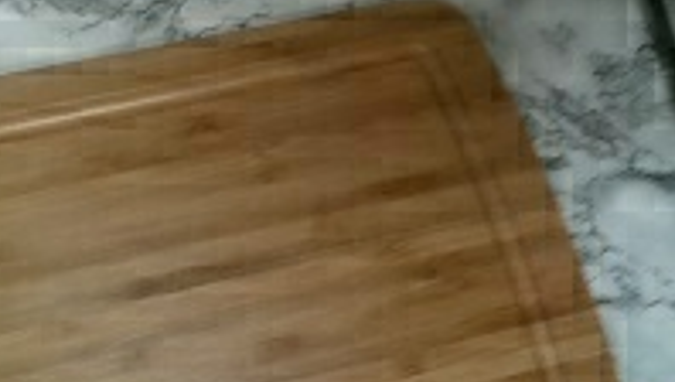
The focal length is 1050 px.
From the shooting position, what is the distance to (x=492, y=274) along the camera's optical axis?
1.195ft

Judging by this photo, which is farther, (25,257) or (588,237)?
(588,237)

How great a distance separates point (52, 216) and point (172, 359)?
6.3 cm

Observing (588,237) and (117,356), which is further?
(588,237)

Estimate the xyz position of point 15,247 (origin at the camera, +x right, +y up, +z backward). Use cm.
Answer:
(-10.8, -1.9, -35.4)

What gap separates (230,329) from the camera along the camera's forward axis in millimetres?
353

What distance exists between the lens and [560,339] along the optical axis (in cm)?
36.2

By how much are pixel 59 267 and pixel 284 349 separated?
0.262ft

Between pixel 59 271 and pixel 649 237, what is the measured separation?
210 mm

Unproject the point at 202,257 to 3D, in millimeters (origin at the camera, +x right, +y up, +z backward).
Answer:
(-46, -22, -358)

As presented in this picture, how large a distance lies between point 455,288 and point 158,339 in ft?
0.331

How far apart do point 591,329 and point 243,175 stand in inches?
5.12

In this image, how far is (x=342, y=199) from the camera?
0.366 metres

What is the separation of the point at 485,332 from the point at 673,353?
0.073m

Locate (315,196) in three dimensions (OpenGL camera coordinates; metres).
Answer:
(-0.008, -0.002, -0.365)

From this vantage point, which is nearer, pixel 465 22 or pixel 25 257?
pixel 25 257

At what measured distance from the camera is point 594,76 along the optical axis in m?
0.402

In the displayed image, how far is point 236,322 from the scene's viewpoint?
0.354 meters

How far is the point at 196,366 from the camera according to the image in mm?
349

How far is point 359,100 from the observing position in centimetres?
37.5

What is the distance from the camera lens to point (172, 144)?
0.365m
